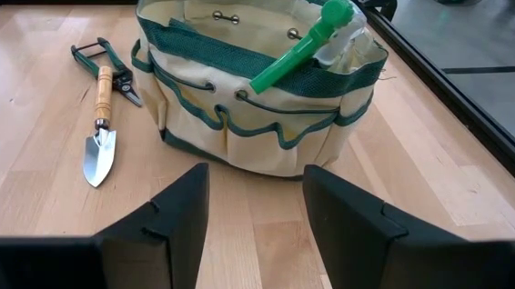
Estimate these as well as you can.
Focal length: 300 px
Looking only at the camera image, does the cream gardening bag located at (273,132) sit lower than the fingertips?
no

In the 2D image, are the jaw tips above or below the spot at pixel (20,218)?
above

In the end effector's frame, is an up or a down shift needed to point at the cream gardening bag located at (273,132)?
down

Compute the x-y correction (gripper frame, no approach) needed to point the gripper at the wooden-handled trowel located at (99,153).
left 14.9 cm; down 7.4 cm

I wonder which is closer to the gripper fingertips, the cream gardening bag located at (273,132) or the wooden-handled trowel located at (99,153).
the cream gardening bag

